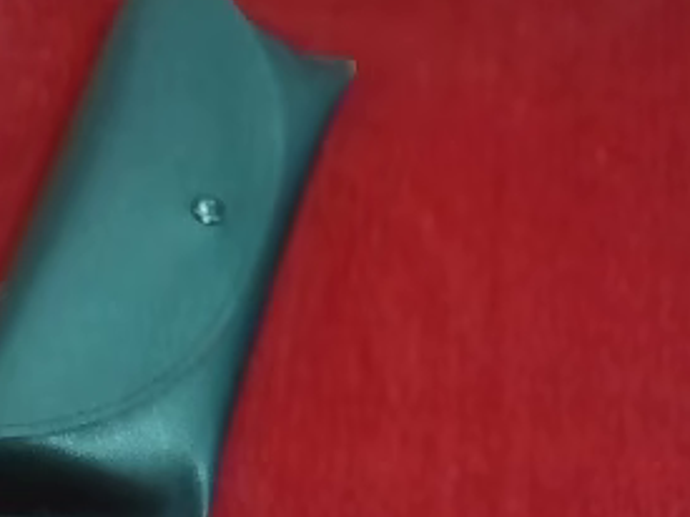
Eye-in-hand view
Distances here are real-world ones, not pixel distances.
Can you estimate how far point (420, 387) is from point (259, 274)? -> roughly 5.2 cm
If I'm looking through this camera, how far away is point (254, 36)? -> Close to 43.3 cm.
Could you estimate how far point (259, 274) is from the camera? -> Approximately 39.9 cm.
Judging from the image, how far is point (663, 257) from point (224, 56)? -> The distance is about 13.3 cm.
